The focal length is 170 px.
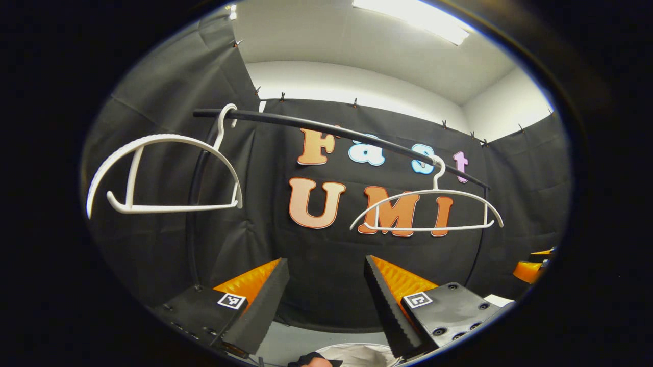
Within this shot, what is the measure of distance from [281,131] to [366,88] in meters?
1.290

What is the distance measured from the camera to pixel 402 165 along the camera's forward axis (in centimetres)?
94.1

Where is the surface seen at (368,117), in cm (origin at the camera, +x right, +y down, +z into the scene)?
(32.1, -56.8, 108.3)

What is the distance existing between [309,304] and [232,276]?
0.524 meters

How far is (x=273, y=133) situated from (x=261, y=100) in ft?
1.434

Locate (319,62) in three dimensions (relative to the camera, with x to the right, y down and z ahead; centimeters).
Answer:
(-7.5, -188.8, 162.1)

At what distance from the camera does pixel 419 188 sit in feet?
2.902

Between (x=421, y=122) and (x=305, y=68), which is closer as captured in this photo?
(x=421, y=122)

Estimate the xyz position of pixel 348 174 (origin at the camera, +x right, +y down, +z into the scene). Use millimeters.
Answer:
(134, -73, 941)

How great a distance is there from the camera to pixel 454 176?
2.856 feet

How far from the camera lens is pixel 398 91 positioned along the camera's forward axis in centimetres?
157.5

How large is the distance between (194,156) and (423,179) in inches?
49.14

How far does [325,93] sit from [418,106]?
1.141 metres

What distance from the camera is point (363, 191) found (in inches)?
35.34

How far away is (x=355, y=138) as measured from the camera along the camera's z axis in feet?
0.827

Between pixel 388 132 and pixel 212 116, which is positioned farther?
pixel 388 132

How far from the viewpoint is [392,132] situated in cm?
105.0

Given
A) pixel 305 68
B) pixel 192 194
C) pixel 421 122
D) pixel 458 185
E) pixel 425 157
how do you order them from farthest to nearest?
pixel 305 68 > pixel 421 122 > pixel 458 185 > pixel 425 157 > pixel 192 194

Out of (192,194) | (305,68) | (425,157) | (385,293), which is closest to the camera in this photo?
(385,293)

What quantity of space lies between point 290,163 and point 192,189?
2.724 feet

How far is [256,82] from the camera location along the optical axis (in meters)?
1.559

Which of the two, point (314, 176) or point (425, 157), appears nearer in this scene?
point (425, 157)

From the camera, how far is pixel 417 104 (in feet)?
5.081
